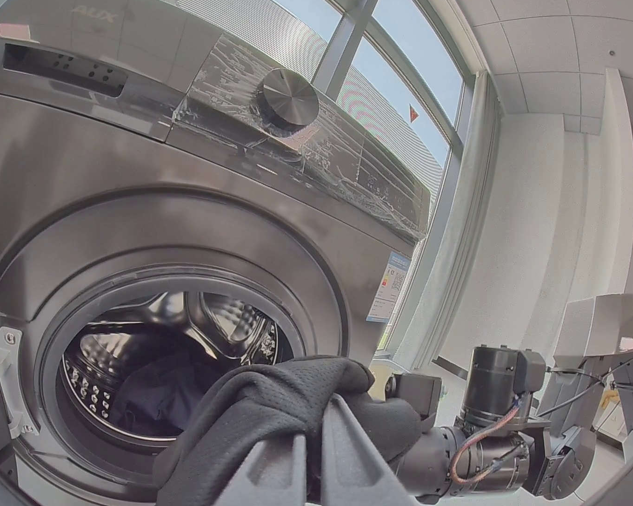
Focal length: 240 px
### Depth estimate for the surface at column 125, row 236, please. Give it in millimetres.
163mm

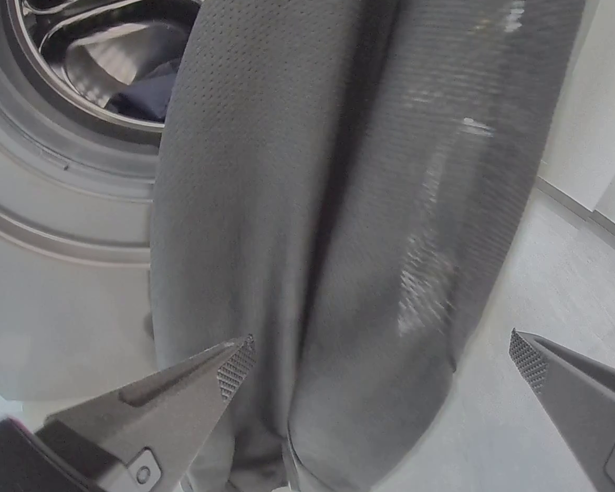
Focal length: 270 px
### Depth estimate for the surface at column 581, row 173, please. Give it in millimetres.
1298mm

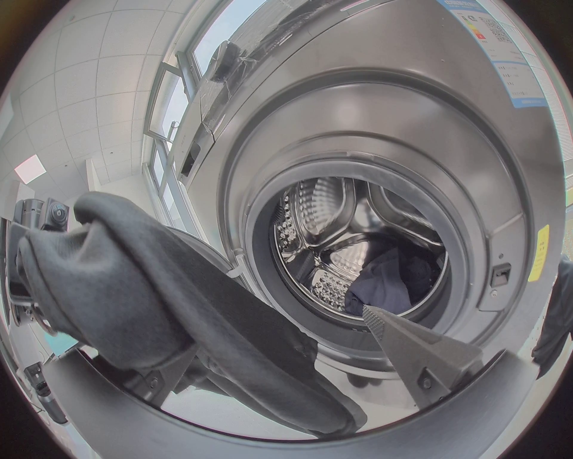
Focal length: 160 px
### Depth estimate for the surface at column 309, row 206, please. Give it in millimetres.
506mm

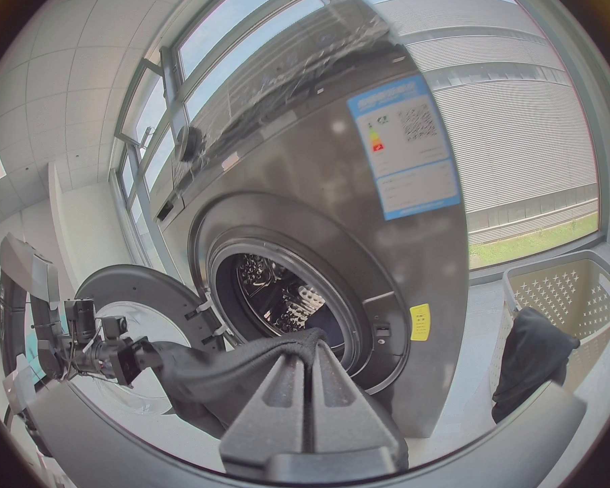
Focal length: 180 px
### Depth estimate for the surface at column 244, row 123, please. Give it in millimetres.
163mm

